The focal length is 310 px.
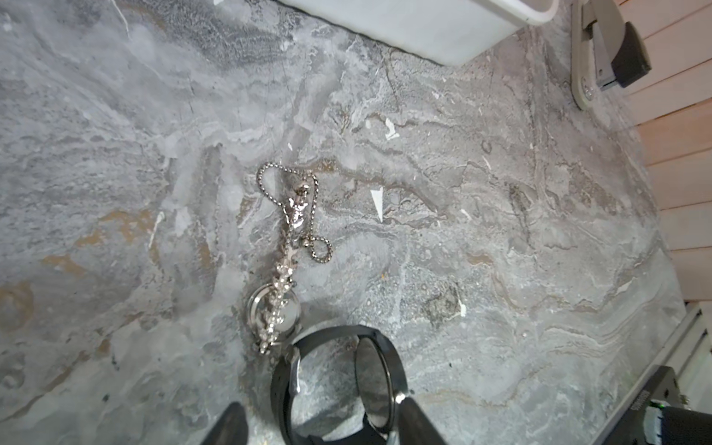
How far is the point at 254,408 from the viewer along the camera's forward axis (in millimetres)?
126

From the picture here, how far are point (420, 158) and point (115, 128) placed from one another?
172mm

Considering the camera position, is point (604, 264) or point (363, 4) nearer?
point (363, 4)

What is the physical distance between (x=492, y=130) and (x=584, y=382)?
0.221 m

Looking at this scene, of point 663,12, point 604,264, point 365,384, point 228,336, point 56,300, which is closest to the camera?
point 56,300

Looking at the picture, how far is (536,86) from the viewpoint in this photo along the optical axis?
13.53 inches

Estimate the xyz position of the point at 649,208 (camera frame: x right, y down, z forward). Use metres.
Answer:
(0.405, -0.016, 0.483)

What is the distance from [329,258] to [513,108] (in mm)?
244

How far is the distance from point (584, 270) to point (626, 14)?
0.474 metres

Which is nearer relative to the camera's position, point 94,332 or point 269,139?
point 94,332

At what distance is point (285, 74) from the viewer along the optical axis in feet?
0.549

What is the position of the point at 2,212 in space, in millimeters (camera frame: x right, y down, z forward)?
(-119, -3, 91)

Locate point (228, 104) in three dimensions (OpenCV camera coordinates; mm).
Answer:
(-62, -53, 145)

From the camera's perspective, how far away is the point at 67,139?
0.346 ft

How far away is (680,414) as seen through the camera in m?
0.328

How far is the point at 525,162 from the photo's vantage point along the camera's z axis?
11.90 inches

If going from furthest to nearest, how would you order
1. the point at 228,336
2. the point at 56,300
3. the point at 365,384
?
1. the point at 365,384
2. the point at 228,336
3. the point at 56,300

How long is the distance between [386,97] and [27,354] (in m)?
0.211

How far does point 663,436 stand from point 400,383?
0.365m

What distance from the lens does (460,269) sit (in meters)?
0.221

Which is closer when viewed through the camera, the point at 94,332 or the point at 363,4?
the point at 94,332

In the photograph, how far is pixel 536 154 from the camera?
1.040ft

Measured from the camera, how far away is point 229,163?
140mm
